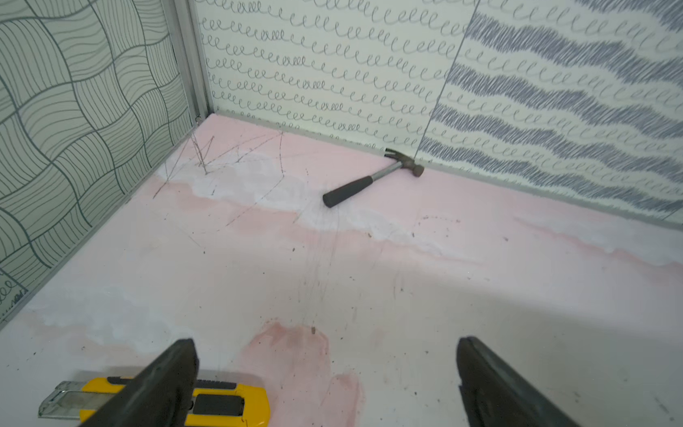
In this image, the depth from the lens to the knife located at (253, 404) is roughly 206 mm.
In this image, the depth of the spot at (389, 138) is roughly 449 mm.
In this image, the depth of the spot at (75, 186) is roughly 284 mm.
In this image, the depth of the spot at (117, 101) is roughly 306 mm.
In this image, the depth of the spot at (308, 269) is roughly 302 mm.
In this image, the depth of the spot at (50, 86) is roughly 240 mm.
